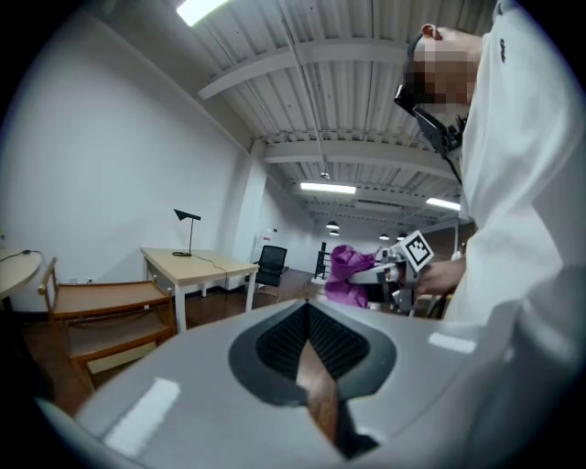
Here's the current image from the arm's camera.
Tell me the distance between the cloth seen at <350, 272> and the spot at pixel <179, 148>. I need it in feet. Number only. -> 6.7
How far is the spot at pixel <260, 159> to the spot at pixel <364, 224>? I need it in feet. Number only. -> 13.7
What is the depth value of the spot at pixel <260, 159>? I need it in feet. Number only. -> 8.1
